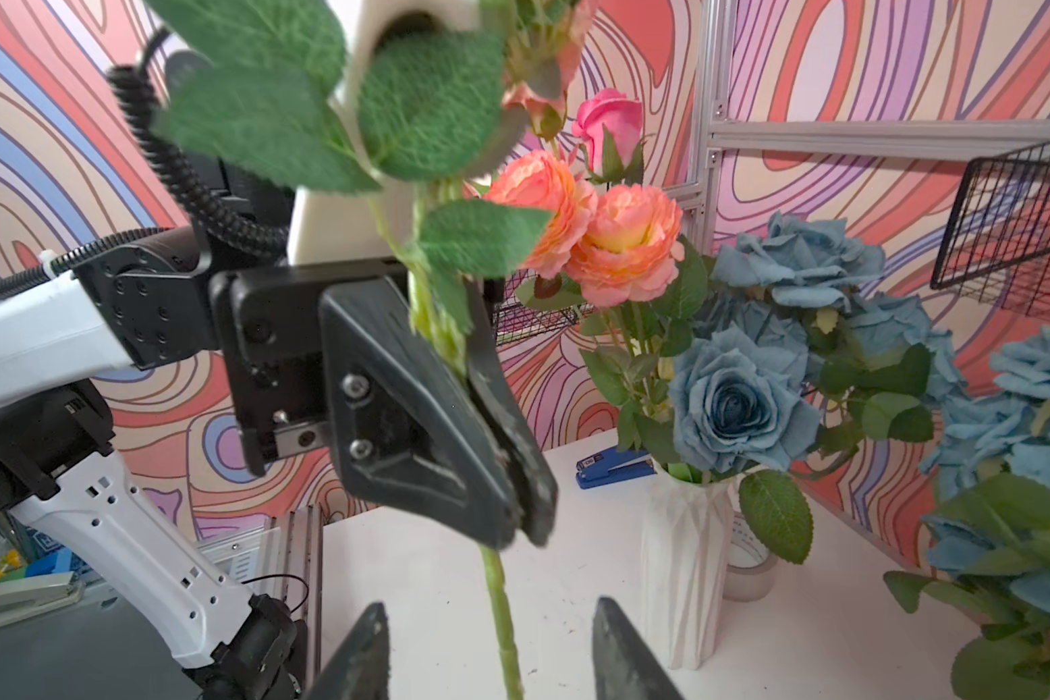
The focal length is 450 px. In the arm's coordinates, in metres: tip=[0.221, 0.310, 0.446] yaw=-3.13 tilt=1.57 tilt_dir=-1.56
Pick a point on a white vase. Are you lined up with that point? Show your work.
White vase: at (685, 563)
Going straight down, the gripper lands: below the picture
Error right in the picture ≈ 0.160 m
Error up in the picture ≈ 0.247 m
Picture right, in the arm's axes = (cos(yaw), sin(yaw)) = (cos(-3.13), sin(-3.13)) = (-1.000, -0.012)
Picture up, in the arm's axes = (-sin(yaw), cos(yaw)) = (0.012, -1.000)
Move = error right × picture right + error up × picture up = 0.160 × (-1.000, -0.012) + 0.247 × (0.012, -1.000) = (-0.157, -0.249) m
Goal = tip + move = (0.221, 0.310) + (-0.157, -0.249) = (0.064, 0.061) m
Length of the move = √((-0.157)² + (-0.249)²) = 0.294 m
Lined up (within 0.02 m)? 0.294 ≥ 0.02, so no
